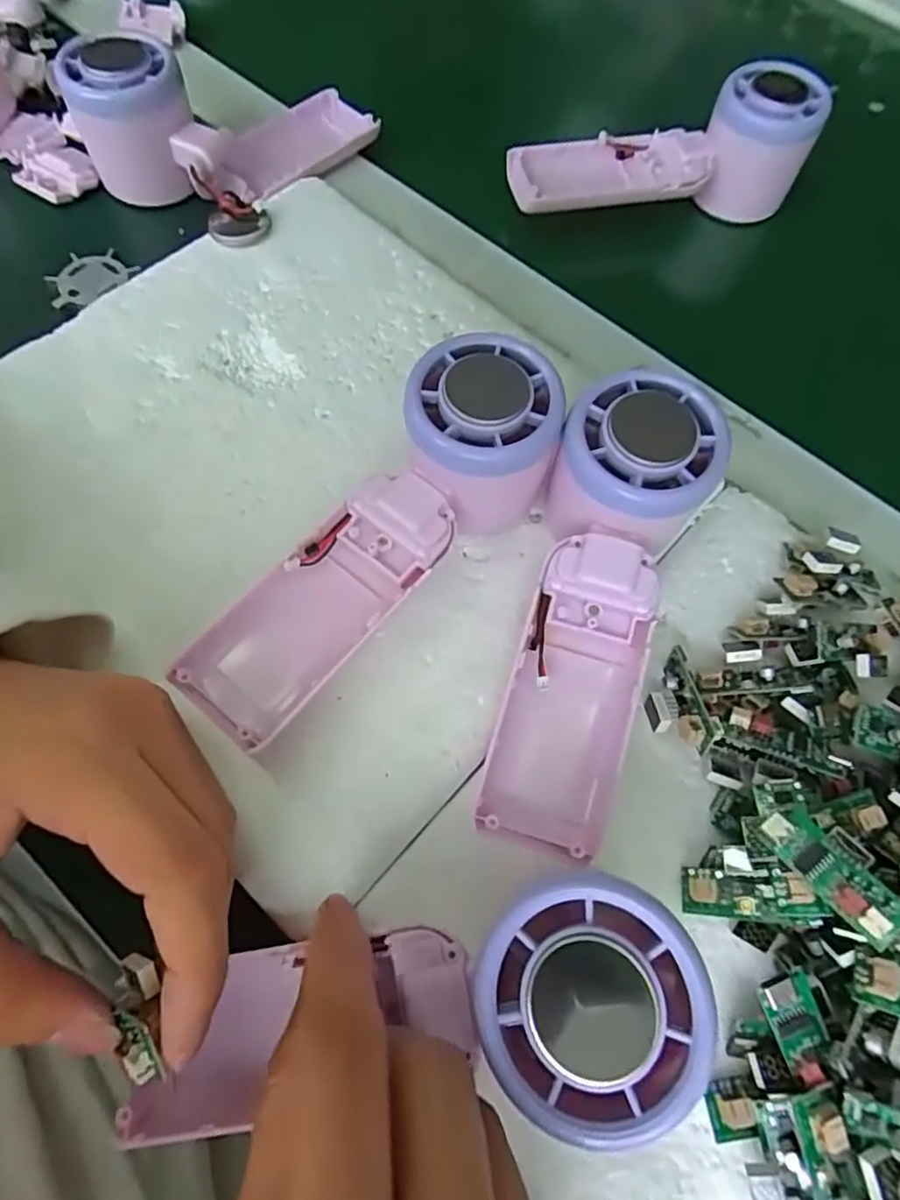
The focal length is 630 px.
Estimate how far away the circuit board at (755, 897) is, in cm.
19.6
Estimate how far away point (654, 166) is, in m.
0.317
